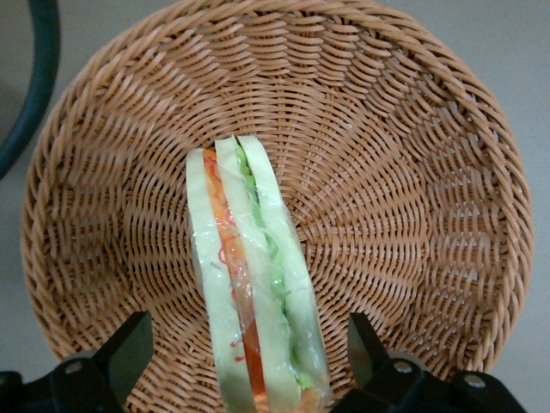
Input: Which is nearer to us in this shot, pixel 16,268 or pixel 306,389?
1. pixel 306,389
2. pixel 16,268
Output: 1. pixel 306,389
Input: Farther one, pixel 29,326 or pixel 432,77?
1. pixel 432,77
2. pixel 29,326
Output: 2. pixel 29,326
Input: Pixel 264,384 is how far from the camera?
1. 13 centimetres
2. 6 centimetres
Output: 1. 13 centimetres
Input: Tell me how far into the scene pixel 338,335 sits, measured from the camera.
1. 49 centimetres
2. 98 centimetres
3. 24 centimetres
Output: 3. 24 centimetres
Input: How far off is pixel 76,17 from whoever took this picture?
1. 11 centimetres
2. 6 centimetres
3. 45 centimetres
4. 22 centimetres
Output: 4. 22 centimetres
Input: If I drew a straight line from pixel 338,335 to pixel 264,384, how long would it be?
1. 12 centimetres
2. 8 centimetres
Output: 1. 12 centimetres
